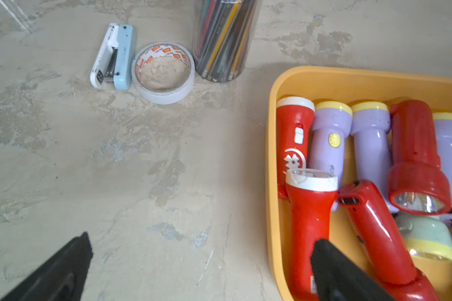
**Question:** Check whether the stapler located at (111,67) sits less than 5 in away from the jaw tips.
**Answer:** No

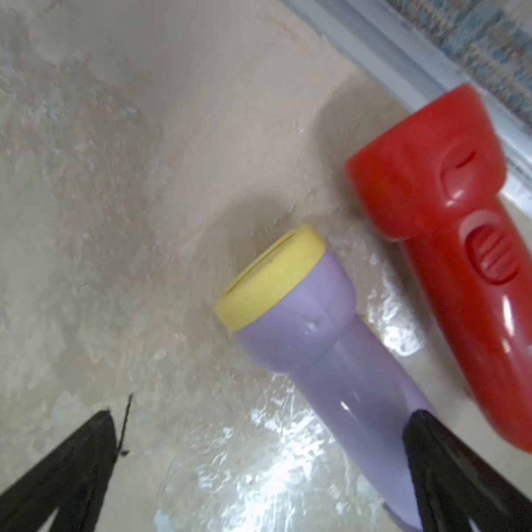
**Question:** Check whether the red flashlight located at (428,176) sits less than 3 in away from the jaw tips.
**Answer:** No

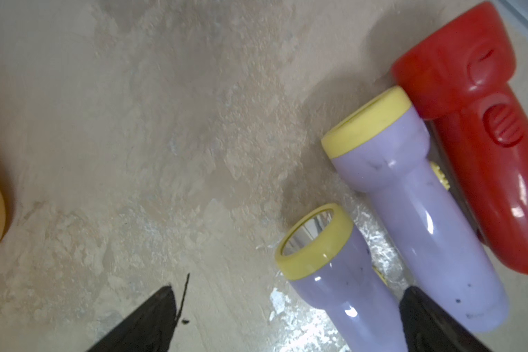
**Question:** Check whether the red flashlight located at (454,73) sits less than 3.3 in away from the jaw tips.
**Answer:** No

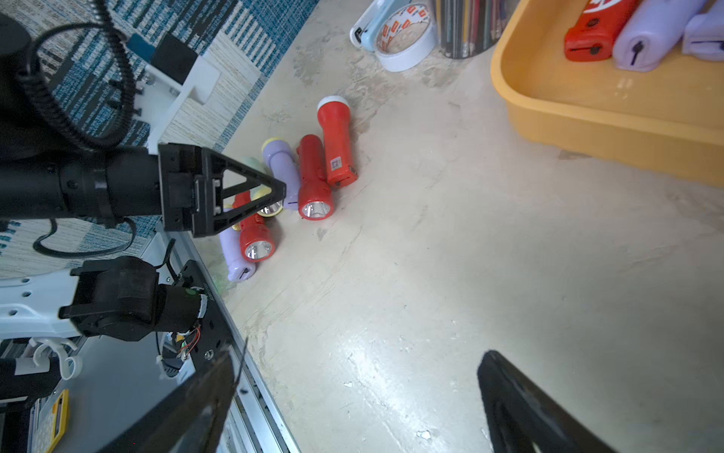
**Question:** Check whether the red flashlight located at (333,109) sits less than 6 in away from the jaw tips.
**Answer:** No

